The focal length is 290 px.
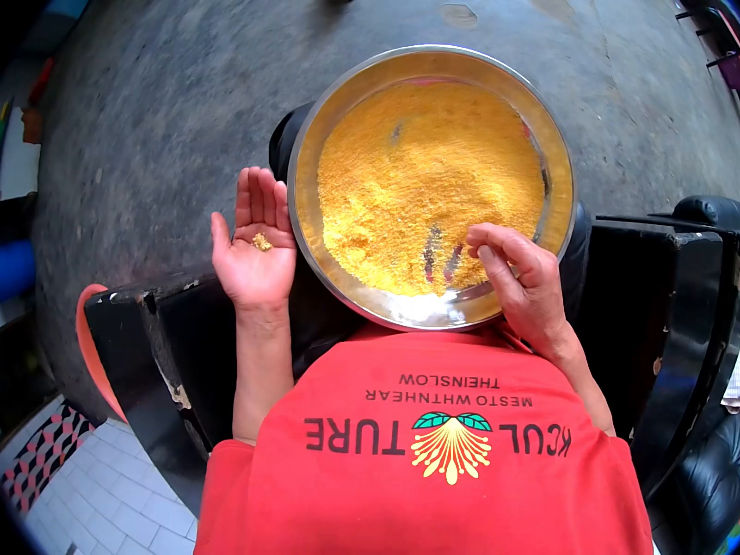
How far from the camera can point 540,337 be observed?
0.209 m

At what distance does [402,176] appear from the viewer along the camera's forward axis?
27.4cm

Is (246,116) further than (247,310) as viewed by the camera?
Yes

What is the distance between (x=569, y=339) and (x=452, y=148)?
21.9 centimetres

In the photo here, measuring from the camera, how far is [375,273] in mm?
307

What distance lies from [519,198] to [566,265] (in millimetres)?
139

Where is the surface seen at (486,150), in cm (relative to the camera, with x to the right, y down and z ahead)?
(11.9, -13.3, 25.8)

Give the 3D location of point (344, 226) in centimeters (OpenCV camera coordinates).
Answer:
(-2.6, -5.1, 28.5)

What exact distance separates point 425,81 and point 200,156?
31.95 inches

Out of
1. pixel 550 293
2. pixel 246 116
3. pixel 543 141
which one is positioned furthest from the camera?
pixel 246 116

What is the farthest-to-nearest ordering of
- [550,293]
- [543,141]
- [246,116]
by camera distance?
[246,116] > [543,141] > [550,293]

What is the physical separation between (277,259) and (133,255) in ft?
3.531

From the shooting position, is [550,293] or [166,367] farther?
[166,367]

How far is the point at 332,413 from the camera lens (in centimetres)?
19.1

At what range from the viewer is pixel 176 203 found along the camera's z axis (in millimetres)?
783

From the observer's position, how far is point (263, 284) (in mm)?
259

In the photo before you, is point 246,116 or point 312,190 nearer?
point 312,190

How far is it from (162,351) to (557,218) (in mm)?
456

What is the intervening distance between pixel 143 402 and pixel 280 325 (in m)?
1.937

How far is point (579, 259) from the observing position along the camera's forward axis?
1.091 ft

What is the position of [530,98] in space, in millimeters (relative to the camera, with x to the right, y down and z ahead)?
(158, -183, 212)

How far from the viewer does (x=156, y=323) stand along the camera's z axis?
0.245 metres

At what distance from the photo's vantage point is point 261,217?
26.6cm
